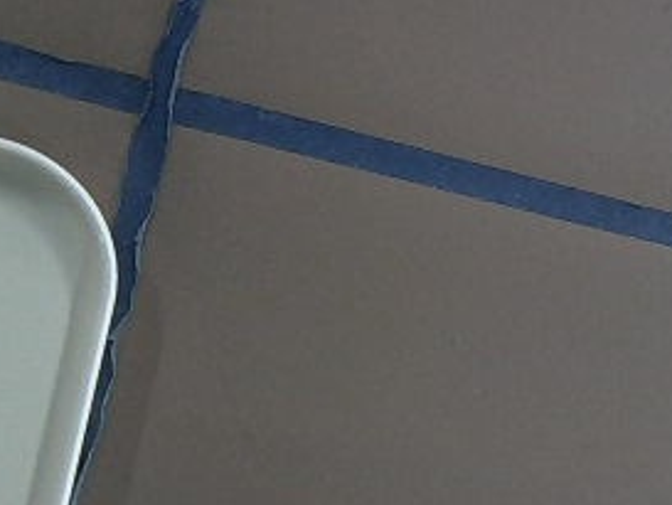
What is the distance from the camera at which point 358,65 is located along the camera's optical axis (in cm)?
32.4

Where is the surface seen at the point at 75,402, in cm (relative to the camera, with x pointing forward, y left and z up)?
(30.1, 6.5, -3.8)

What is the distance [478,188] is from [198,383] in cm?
9.4

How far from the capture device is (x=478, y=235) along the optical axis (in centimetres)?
32.4

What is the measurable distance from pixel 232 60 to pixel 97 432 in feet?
0.34

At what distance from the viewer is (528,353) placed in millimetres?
322

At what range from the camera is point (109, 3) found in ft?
1.04

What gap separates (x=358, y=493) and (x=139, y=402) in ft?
0.21

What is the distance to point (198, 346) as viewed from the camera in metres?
0.31

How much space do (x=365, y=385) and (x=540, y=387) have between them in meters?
0.05

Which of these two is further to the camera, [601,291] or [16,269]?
[601,291]

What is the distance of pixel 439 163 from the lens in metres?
0.32

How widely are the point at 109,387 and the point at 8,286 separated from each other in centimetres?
3.5

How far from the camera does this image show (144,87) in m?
0.32

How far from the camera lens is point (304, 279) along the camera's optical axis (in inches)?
12.47

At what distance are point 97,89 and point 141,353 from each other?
0.07m

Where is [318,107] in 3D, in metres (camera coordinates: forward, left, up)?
(0.322, 0.004, 0.040)

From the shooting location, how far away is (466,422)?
1.045ft

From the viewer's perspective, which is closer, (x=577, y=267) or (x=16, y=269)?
(x=16, y=269)

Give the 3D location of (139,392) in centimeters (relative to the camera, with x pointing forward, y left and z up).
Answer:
(30.9, 5.1, -3.7)
